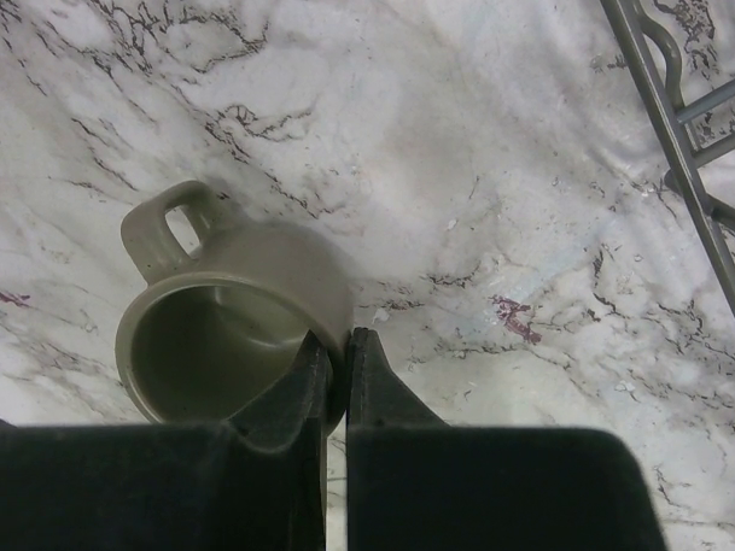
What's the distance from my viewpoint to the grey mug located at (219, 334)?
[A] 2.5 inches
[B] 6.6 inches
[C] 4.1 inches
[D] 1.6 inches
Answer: B
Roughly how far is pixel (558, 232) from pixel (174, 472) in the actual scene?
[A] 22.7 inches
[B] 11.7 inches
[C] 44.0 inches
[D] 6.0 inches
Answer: D
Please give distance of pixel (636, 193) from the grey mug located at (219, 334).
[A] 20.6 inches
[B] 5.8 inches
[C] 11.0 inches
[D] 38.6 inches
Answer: B
